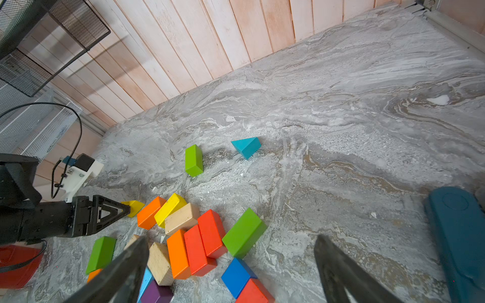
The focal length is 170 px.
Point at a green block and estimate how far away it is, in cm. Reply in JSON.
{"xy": [240, 239], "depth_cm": 24.0}
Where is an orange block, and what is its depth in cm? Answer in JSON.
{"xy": [175, 242], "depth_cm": 28.2}
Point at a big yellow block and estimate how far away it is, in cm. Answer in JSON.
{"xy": [175, 202], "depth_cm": 33.3}
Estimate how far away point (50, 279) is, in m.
0.422
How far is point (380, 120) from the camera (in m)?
0.269
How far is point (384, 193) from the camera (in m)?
0.218
